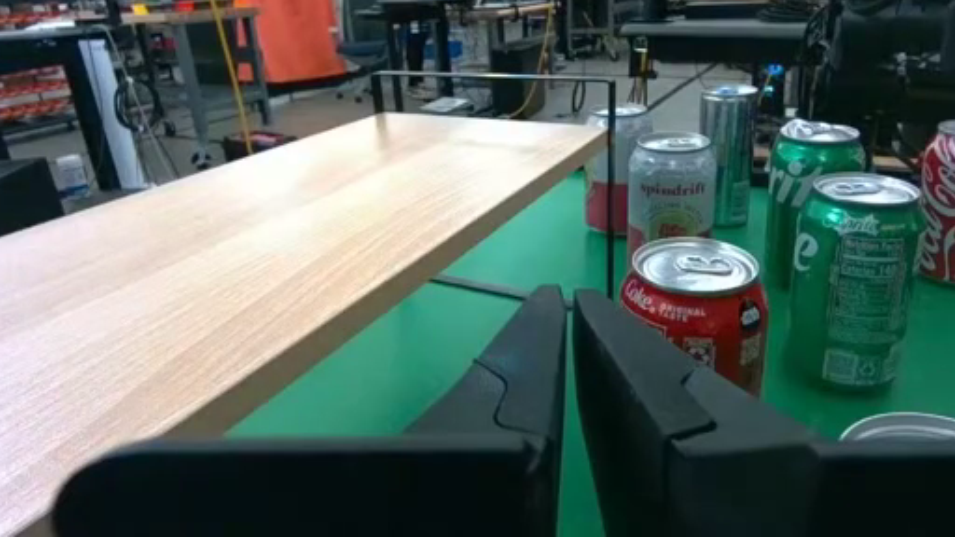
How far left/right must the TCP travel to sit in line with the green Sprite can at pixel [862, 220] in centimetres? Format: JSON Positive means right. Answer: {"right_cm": 17.7}
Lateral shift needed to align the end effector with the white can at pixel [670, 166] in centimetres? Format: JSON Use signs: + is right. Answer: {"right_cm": 10.3}
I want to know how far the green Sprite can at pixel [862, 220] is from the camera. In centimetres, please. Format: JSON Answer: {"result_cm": 32.3}
